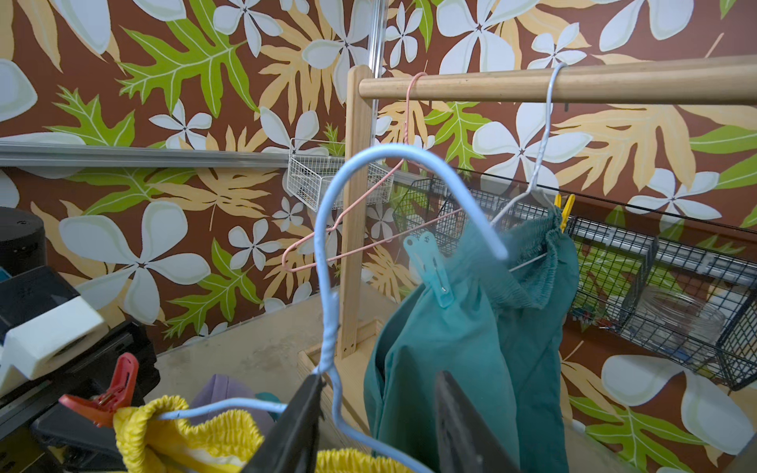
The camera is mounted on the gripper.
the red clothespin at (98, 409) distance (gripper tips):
19.6 centimeters.
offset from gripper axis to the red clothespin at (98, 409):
Left 17.6 centimeters, then down 7.7 centimeters.
